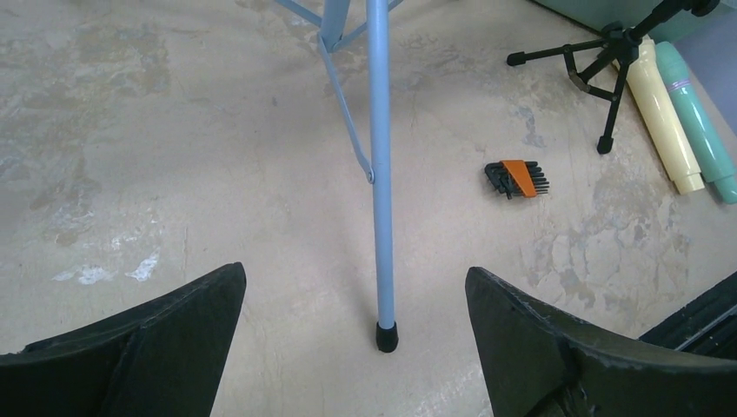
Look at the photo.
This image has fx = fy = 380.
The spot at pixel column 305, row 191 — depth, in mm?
355 millimetres
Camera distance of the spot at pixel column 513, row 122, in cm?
44.9 centimetres
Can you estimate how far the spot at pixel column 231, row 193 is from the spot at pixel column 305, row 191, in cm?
6.6 centimetres
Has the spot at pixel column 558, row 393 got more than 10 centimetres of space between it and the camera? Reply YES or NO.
NO
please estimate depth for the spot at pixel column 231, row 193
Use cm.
33.7 centimetres
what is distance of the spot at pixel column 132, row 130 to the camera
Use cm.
33.1 centimetres
